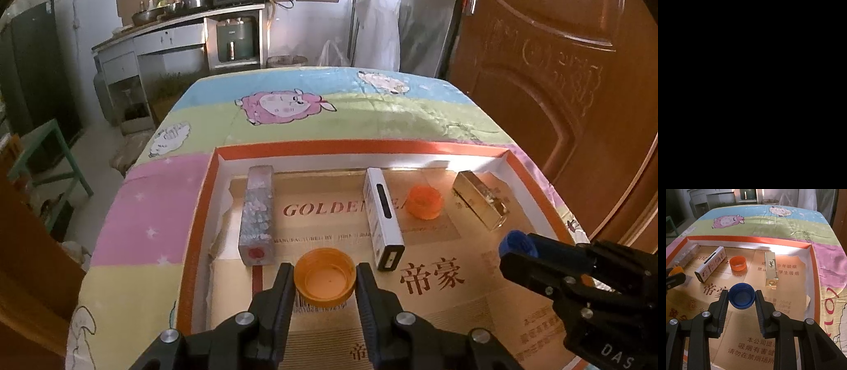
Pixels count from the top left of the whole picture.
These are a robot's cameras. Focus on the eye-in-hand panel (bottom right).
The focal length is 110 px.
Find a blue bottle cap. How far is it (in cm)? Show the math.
Location: (742, 298)
Opposite edges: (741, 282), (741, 309)
Span in the image = 309 - 282 = 27 px
Physical span ≈ 3.0 cm
Distance from the camera = focal length * physical span / span in the image = 110 * 3.0 / 27 = 12.2 cm
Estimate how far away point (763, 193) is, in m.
1.595
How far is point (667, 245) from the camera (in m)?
1.427
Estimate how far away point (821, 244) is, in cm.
21.7
